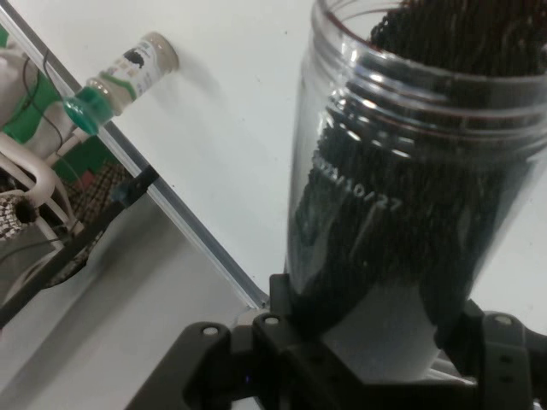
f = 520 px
What's the depth to the white table @ (248, 112) in centimetres? Leave out the unit. Answer: 46
What's the camera's distance to pixel (519, 233) in centimetres? Leave out the unit. Answer: 36
does the small spice bottle @ (119, 80) exceed 19 cm in distance from the camera Answer: yes
Calculate the distance from the small spice bottle @ (119, 80) to the white table @ (248, 112). Report lengths in centimetres. Leave out the unit. Answer: 11
In this photo, does pixel (123, 227) lie less than 360 cm from the point the shot was taken from? Answer: yes
Given pixel (258, 170) and pixel (232, 273), return the one farther from the camera. Answer: pixel (232, 273)
